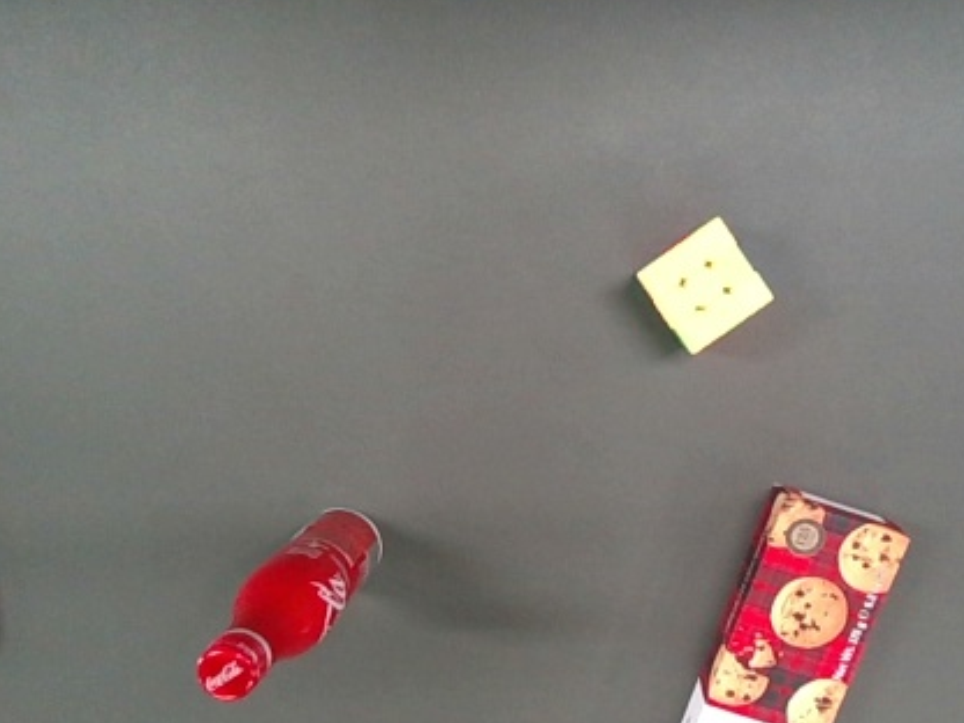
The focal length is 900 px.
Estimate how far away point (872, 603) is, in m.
0.562
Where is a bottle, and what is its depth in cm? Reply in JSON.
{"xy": [295, 596], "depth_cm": 47.2}
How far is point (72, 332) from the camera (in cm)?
56.4
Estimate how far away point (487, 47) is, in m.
0.530
